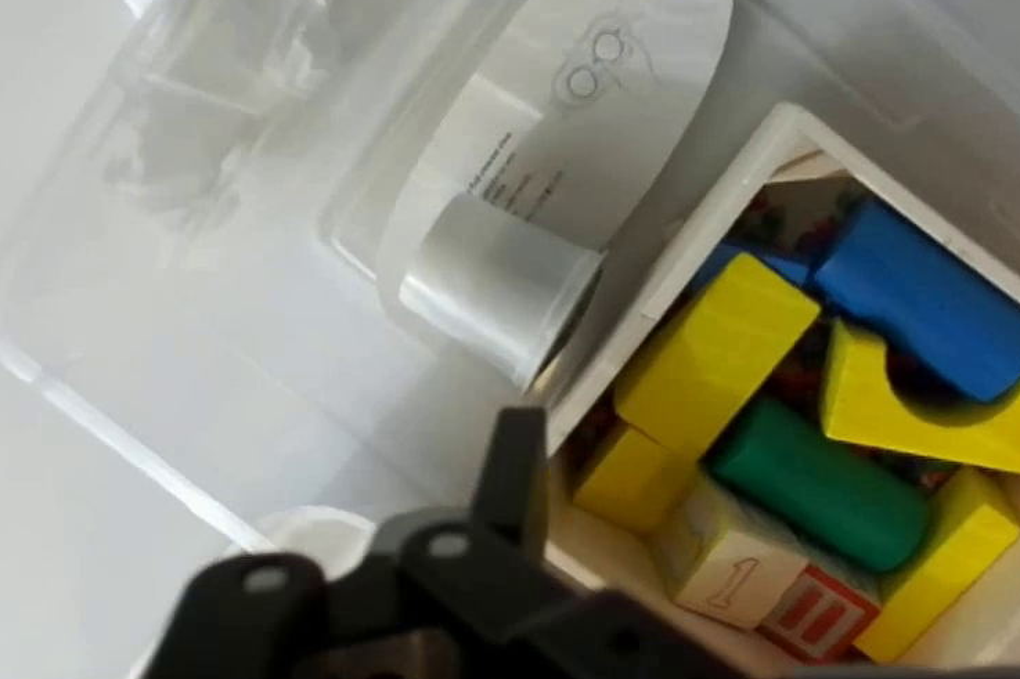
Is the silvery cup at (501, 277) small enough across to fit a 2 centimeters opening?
no
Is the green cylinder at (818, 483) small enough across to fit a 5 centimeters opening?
yes
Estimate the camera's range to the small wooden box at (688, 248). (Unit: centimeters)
25.2
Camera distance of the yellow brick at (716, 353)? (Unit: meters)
0.288
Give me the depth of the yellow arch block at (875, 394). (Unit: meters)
0.284
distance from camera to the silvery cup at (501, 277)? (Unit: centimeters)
27.7
